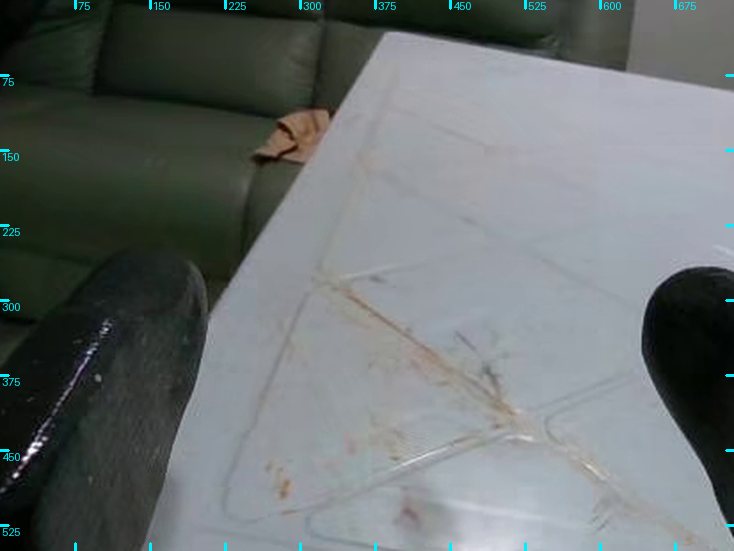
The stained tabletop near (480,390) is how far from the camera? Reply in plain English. The depth of the stained tabletop near (480,390) is 0.280m.
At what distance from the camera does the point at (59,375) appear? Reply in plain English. The point at (59,375) is at a depth of 0.068m.
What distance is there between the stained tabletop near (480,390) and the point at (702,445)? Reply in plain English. The actual distance between the stained tabletop near (480,390) and the point at (702,445) is close to 0.191m.
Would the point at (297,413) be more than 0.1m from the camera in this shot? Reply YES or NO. YES
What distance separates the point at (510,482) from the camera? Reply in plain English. Along the camera's viewing axis, the point at (510,482) is 0.239m out.
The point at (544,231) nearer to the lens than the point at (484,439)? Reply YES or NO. NO
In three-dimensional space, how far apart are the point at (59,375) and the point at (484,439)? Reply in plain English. The 3D distance between the point at (59,375) and the point at (484,439) comes to 0.206m.
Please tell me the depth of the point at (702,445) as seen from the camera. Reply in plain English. From where the picture was taken, the point at (702,445) is about 0.090m away.
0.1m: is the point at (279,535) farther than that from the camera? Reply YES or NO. YES
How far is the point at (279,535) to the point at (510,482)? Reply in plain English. The real-world distance between the point at (279,535) and the point at (510,482) is approximately 0.078m.
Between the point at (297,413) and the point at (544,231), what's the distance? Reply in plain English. Measured in 3D, the distance from the point at (297,413) to the point at (544,231) is 0.219m.
